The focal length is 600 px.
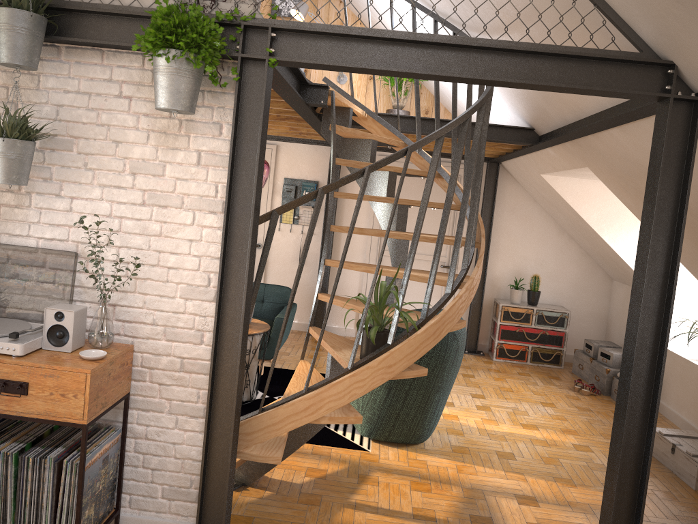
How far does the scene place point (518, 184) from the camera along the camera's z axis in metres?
7.42

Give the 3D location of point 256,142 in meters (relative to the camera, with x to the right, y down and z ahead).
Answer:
(-0.43, -0.43, 2.79)

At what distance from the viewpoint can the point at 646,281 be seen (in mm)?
2673

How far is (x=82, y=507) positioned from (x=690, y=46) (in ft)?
10.3

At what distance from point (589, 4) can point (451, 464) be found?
3.03 meters

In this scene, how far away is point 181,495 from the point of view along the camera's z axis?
2.96 m

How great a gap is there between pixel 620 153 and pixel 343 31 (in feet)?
7.30

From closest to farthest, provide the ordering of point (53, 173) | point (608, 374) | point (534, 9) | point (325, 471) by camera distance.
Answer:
point (53, 173) < point (534, 9) < point (325, 471) < point (608, 374)

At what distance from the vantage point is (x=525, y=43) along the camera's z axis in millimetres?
2694

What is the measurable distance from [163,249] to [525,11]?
236cm

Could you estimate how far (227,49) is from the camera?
2.69 meters

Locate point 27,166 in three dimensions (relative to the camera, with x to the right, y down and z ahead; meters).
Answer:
(-1.45, -0.32, 2.72)

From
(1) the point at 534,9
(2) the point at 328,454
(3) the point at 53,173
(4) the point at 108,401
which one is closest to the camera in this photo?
(4) the point at 108,401

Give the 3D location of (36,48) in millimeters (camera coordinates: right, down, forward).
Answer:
(-1386, -831, 2679)

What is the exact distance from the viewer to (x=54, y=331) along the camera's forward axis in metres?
2.68

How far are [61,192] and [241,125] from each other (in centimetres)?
94

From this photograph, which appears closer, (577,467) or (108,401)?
(108,401)

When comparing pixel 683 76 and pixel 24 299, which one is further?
pixel 24 299

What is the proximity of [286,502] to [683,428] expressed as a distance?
388 cm

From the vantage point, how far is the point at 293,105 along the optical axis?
4.13 m

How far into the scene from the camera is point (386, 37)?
2.67m

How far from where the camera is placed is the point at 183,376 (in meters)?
2.92

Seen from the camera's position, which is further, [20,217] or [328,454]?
[328,454]
